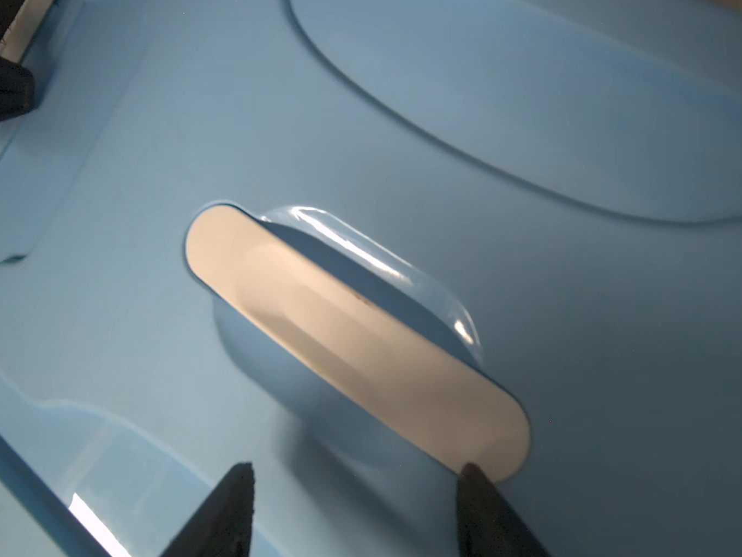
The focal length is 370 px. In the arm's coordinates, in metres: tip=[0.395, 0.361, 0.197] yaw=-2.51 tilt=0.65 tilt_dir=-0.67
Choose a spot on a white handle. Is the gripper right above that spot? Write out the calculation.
White handle: pixel (434, 400)
Where the gripper would land: (354, 476)
Error right in the image ≈ 0.022 m
Error up in the image ≈ 0.020 m
Image right, in the arm's axes = (cos(yaw), sin(yaw)) = (cos(-2.51), sin(-2.51)) = (-0.807, -0.590)
Image up, in the arm's axes = (-sin(yaw), cos(yaw)) = (0.590, -0.807)
Move = error right · image right + error up · image up = 0.022 · (-0.807, -0.590) + 0.020 · (0.590, -0.807) = (-0.006, -0.029) m
New position = tip + move = (0.395, 0.361) + (-0.006, -0.029) = (0.389, 0.332) m
Distance to move = √((-0.006)² + (-0.029)²) = 0.030 m
Lined up (within 0.02 m)? 0.030 ≥ 0.02, so no
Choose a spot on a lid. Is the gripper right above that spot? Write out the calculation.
Lid: pixel (619, 167)
Where the gripper would land: (354, 476)
Error right in the image ≈ 0.070 m
Error up in the image ≈ 0.075 m
Image right, in the arm's axes = (cos(yaw), sin(yaw)) = (cos(-2.51), sin(-2.51)) = (-0.807, -0.590)
Image up, in the arm's axes = (-sin(yaw), cos(yaw)) = (0.590, -0.807)
Move = error right · image right + error up · image up = 0.070 · (-0.807, -0.590) + 0.075 · (0.590, -0.807) = (-0.012, -0.102) m
New position = tip + move = (0.395, 0.361) + (-0.012, -0.102) = (0.383, 0.259) m
Distance to move = √((-0.012)² + (-0.102)²) = 0.103 m
Lined up (within 0.02 m)? 0.103 ≥ 0.02, so no
